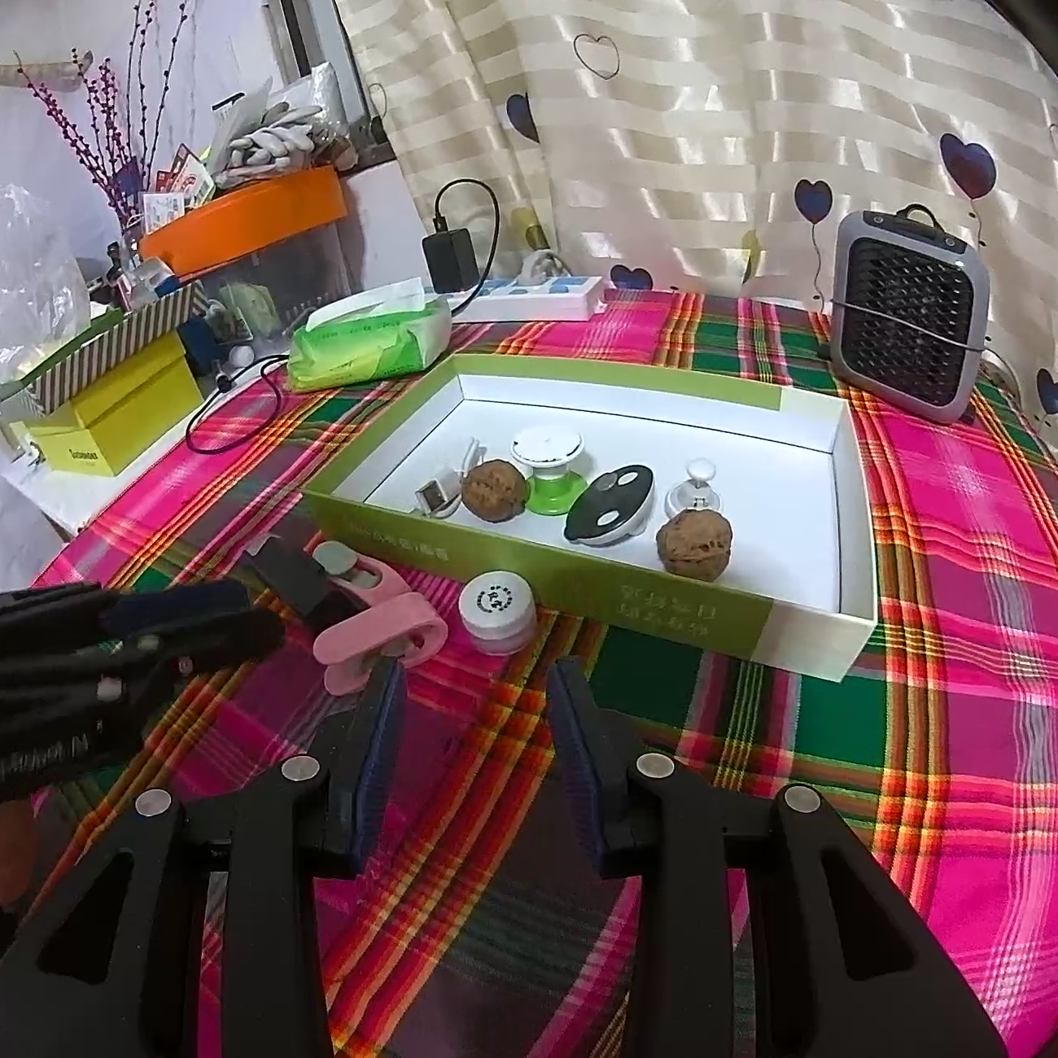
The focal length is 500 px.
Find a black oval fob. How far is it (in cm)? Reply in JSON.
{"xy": [611, 503], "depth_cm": 20.1}
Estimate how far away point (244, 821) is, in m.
0.062
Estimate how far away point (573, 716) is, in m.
0.095
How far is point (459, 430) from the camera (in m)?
0.301
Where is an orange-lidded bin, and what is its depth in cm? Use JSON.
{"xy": [247, 216], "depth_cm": 41.9}
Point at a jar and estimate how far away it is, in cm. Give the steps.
Position in the image: (497, 611)
Endpoints: (487, 572), (510, 653)
Apparent size = √((510 - 487)² + (653 - 572)²) = 84 px
Real size ≈ 3.1 cm
Distance from the camera = focal length · real size / apparent size = 500 · 3.1 / 84 = 18.5 cm
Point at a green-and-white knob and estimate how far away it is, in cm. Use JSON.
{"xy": [548, 469], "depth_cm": 21.8}
